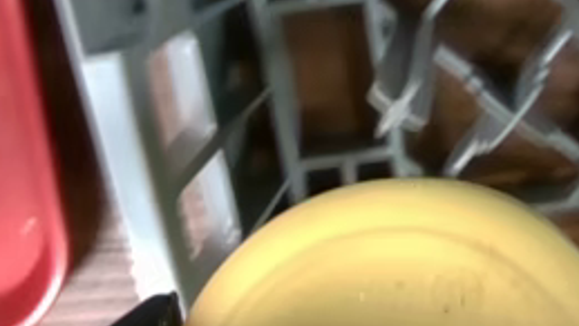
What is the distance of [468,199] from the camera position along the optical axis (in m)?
0.079

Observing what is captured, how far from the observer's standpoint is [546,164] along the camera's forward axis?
0.225 metres

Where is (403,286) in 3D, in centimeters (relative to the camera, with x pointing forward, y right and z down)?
(7.9, 1.3, 1.3)

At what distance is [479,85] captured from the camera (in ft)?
0.702

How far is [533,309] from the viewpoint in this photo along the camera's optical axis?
0.077 meters

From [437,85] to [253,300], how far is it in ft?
0.498

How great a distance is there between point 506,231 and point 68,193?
22.5 cm

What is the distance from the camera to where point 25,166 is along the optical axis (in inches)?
10.98

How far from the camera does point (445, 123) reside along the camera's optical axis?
225 millimetres

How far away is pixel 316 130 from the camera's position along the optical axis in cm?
22.9

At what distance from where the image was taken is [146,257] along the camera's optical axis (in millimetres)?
158

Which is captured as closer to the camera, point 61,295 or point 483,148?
point 483,148

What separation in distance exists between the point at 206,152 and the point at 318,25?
0.066 metres

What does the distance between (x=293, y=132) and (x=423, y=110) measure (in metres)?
0.040

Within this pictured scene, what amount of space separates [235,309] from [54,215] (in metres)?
0.203

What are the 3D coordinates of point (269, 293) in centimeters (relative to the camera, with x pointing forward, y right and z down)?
(8.2, -0.2, 1.4)

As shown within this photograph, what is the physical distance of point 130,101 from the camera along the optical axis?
0.147 metres

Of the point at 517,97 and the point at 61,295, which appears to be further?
the point at 61,295

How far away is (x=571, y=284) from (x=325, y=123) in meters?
0.155

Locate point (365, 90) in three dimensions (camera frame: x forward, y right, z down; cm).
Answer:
(22.2, 2.4, -2.2)
